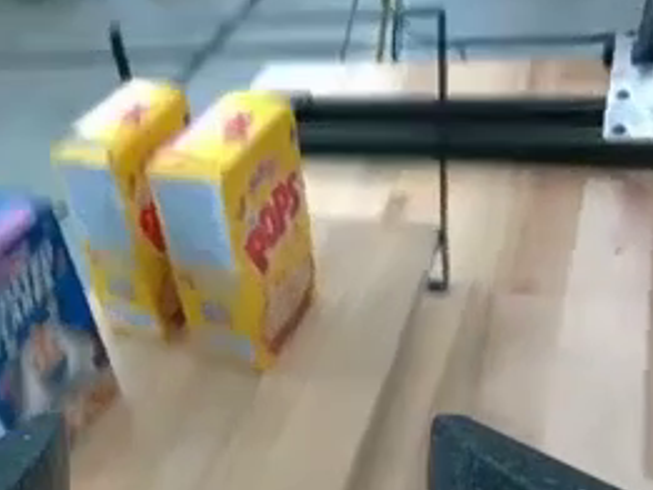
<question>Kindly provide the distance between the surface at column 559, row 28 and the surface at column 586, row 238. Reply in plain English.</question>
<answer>From the surface at column 559, row 28 to the surface at column 586, row 238 it is 267.1 centimeters.</answer>
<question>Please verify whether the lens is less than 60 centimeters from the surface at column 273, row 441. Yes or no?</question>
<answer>Yes</answer>
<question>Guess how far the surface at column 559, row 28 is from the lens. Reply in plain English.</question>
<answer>The camera sees the surface at column 559, row 28 at a depth of 305.5 centimeters.</answer>
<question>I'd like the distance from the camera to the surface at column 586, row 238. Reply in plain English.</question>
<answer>The camera depth at the surface at column 586, row 238 is 56.3 centimeters.</answer>
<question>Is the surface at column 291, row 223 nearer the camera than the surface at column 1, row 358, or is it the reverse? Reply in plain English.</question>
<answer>Of the surface at column 291, row 223 and the surface at column 1, row 358, the lower depth value goes to the surface at column 1, row 358.</answer>
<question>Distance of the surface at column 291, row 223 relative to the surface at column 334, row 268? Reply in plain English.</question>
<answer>distance from the surface at column 334, row 268 to the surface at column 291, row 223 is roughly 7.4 centimeters</answer>
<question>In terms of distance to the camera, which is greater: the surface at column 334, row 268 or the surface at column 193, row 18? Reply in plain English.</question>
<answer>Out of the surface at column 334, row 268 and the surface at column 193, row 18, the one further from the camera is the surface at column 193, row 18.</answer>
